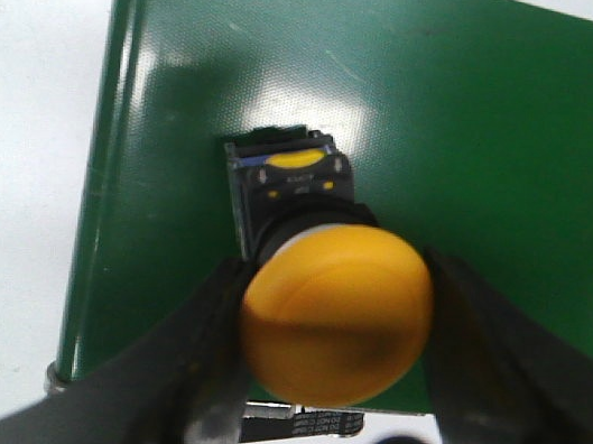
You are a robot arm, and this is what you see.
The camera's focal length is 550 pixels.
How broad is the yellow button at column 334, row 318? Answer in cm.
3.9

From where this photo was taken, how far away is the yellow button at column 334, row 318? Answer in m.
0.106

